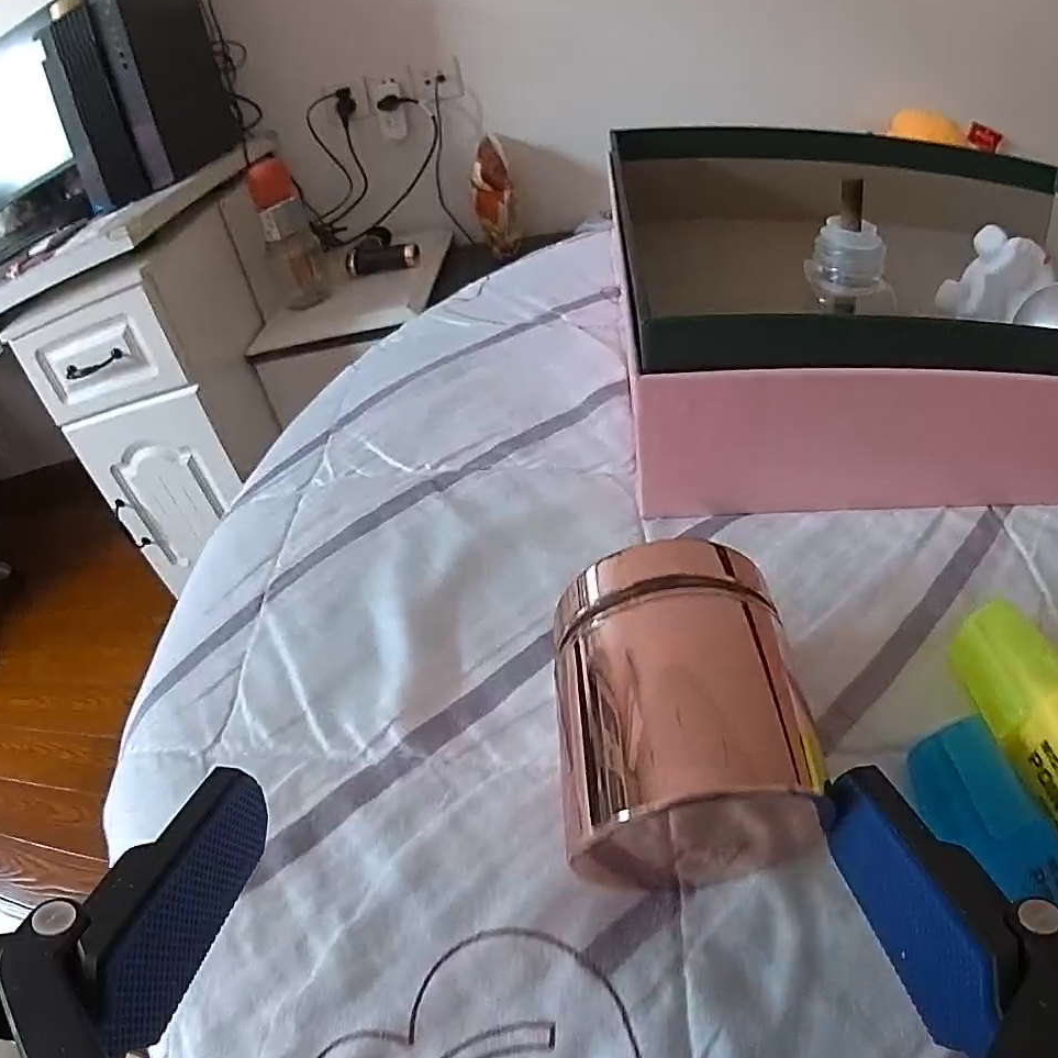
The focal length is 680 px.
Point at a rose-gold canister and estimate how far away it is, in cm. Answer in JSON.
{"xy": [677, 712], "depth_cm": 10.0}
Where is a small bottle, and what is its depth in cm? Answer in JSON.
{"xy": [847, 267], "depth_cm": 17.3}
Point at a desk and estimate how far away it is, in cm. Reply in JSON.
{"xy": [40, 338], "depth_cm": 72.9}
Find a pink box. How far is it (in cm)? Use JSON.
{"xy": [962, 426], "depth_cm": 14.9}
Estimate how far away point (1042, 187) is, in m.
0.265
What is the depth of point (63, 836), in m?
0.893
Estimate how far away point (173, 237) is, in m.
0.748
